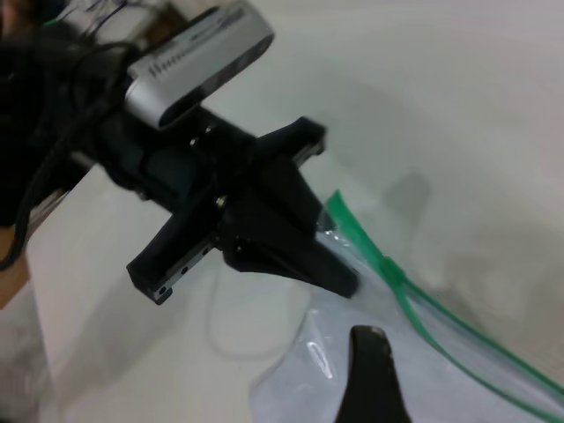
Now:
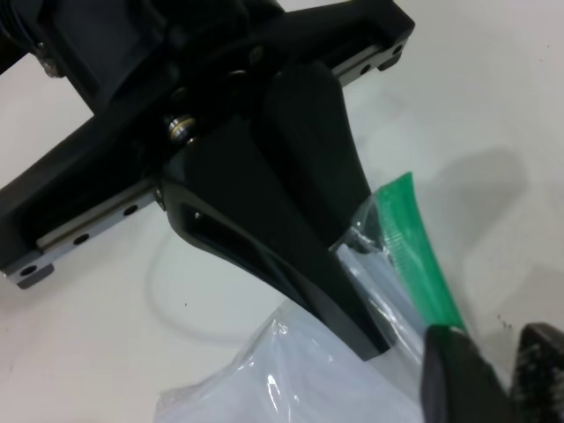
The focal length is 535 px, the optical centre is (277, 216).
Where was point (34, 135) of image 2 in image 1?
[94, 255]
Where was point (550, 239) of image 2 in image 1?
[465, 269]
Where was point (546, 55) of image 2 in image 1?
[447, 144]
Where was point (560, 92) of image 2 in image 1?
[459, 168]
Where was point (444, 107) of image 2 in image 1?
[388, 190]
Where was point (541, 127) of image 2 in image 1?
[450, 195]
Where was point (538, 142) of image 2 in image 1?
[449, 205]
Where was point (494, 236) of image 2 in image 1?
[432, 273]
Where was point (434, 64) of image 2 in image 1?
[377, 160]
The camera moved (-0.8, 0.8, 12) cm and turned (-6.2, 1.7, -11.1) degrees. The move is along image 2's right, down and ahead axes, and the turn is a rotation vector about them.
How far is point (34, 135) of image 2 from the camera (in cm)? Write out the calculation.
Same point in image 1: (94, 255)
Lens distortion: small
With the camera's turn undone = (94, 255) rotated by (6.2, -1.7, 11.1) degrees = (77, 160)
Disparity in x = 77 - 34 = 43 px
Pixels from centre = 77 - 277 = -200 px
Depth = (focal length · move right - pixels from centre · move ahead) / disparity = (535 · (-0.8) - (-200) · 12) / 43 = (-428 - (-2400)) / 43 = 1972 / 43 = 45.9 cm
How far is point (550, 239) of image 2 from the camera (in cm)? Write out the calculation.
Same point in image 1: (465, 269)
Lens distortion: small
With the camera's turn undone = (465, 269) rotated by (6.2, -1.7, 11.1) degrees = (438, 244)
Disparity in x = 438 - 550 = -112 px
Pixels from centre = 438 - 277 = 161 px
Depth = (focal length · move right - pixels from centre · move ahead) / disparity = (535 · (-0.8) - 161 · 12) / (-112) = (-428 - 1932) / (-112) = -2360 / (-112) = 21.1 cm
